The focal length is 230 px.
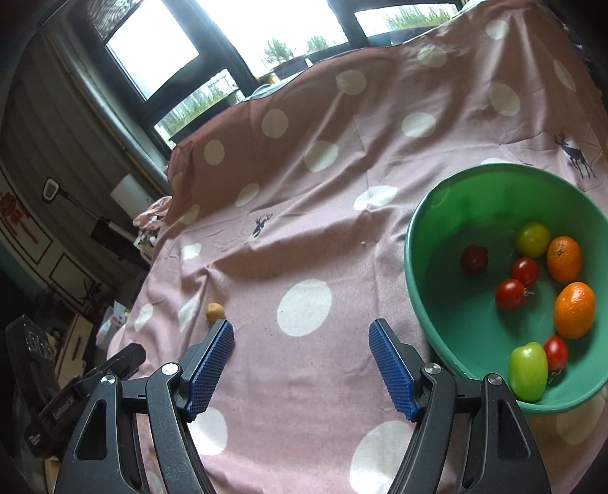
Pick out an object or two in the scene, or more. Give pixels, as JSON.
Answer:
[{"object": "green bowl", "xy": [422, 289]}]

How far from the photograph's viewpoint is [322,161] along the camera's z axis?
0.41 m

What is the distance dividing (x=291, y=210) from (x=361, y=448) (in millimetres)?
313

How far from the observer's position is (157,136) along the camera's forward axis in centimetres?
104.9

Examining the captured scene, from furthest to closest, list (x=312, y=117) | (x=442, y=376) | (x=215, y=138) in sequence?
(x=215, y=138), (x=312, y=117), (x=442, y=376)

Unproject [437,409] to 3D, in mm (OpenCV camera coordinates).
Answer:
(42, 46, 53)

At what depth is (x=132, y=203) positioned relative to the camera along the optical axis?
91.5 cm

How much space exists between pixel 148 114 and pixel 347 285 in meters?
1.43

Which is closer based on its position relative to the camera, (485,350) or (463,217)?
(485,350)

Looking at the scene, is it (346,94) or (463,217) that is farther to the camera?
(346,94)

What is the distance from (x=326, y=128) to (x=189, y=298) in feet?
1.31

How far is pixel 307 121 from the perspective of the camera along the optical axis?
0.44 metres

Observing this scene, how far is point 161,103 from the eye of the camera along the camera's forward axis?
88.9 centimetres

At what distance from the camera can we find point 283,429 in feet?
0.56

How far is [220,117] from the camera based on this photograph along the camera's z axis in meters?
0.50

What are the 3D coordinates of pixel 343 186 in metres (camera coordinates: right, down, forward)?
(0.064, -0.116, 0.351)

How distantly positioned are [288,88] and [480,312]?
0.55 meters

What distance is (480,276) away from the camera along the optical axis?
16.8cm
